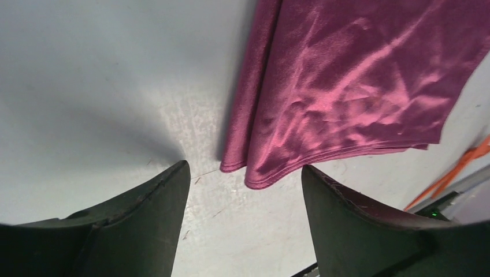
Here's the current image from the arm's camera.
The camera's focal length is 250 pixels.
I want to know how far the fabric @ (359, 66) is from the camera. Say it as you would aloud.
seventeen centimetres

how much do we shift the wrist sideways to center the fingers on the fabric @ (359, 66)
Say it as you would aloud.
eight centimetres to the right

